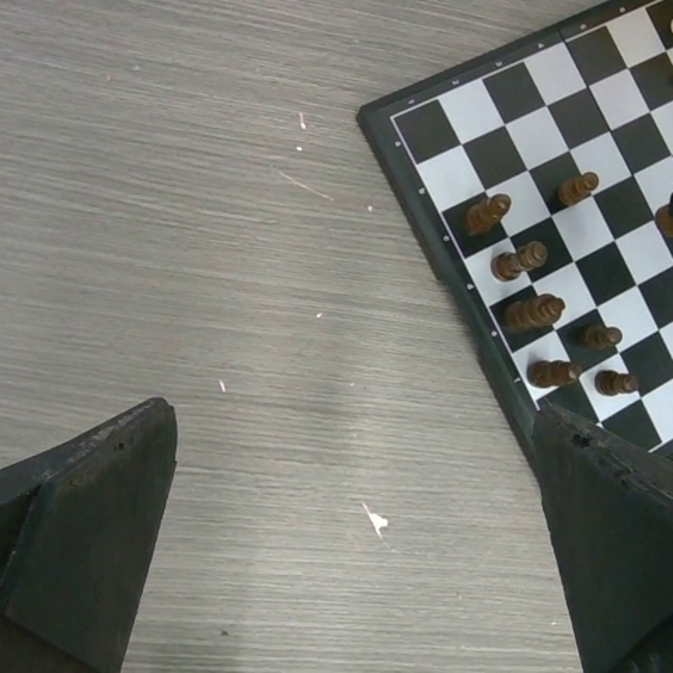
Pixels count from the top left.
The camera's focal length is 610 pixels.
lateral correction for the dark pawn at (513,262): right
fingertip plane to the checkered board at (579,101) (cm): 27.7
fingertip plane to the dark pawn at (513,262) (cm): 16.7
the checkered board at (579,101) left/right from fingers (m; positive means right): 0.139
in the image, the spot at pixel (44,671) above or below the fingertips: below
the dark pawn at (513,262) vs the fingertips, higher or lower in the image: higher
